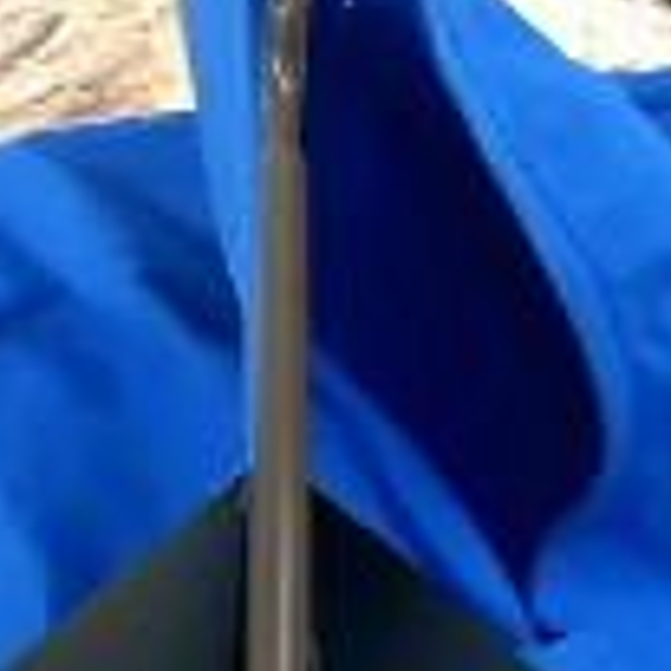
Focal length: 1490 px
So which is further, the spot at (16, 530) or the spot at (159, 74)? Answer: The spot at (159, 74) is the farther one.
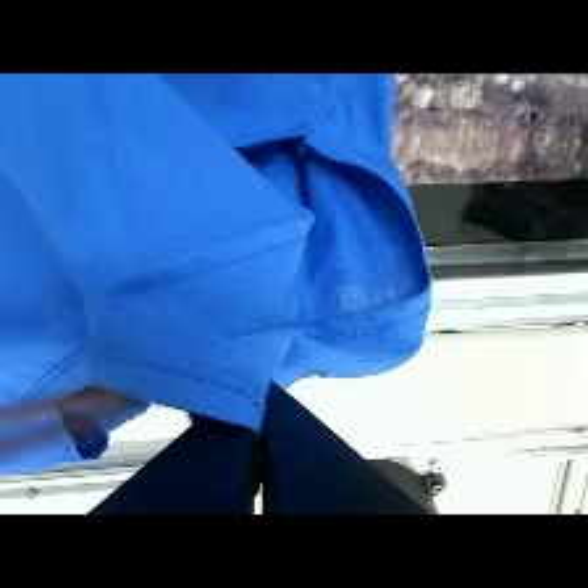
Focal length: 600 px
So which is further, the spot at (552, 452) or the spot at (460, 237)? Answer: The spot at (552, 452) is the farther one.
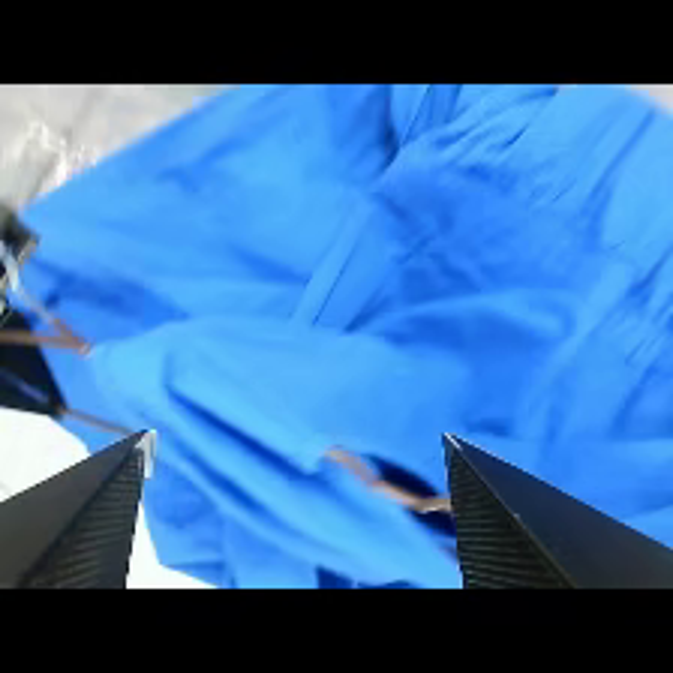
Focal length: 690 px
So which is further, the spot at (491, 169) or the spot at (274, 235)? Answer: The spot at (274, 235) is the farther one.
